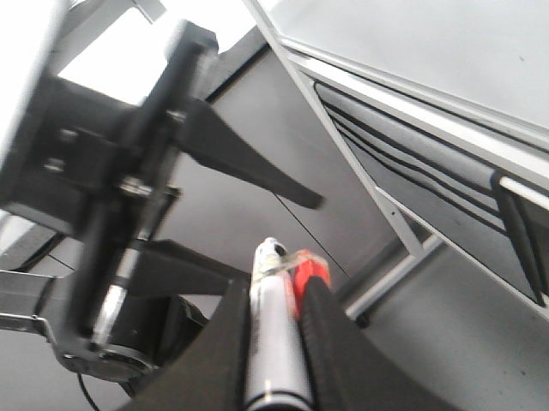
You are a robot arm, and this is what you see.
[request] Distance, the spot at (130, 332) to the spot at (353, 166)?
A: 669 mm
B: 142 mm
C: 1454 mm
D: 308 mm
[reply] A
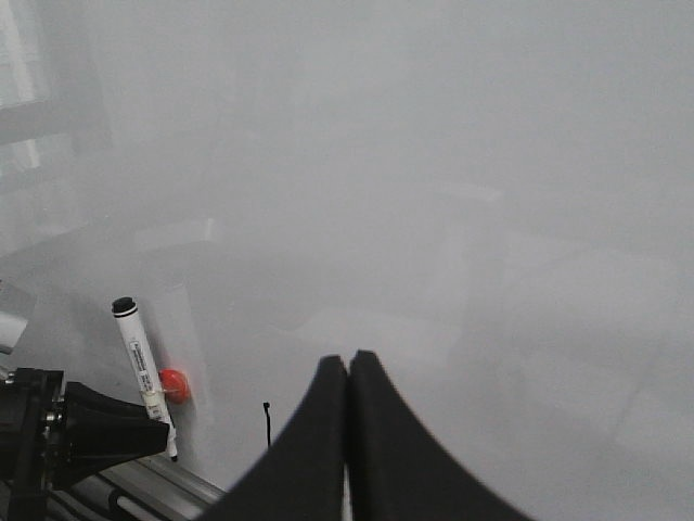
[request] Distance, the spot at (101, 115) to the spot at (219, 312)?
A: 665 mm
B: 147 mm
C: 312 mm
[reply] B
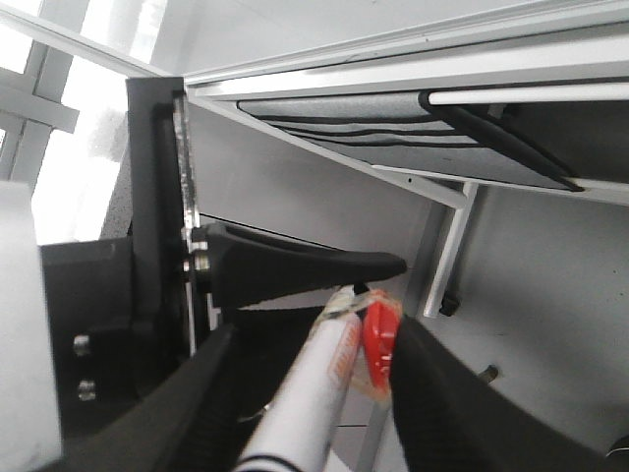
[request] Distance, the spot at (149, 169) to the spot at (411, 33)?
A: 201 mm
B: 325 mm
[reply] A
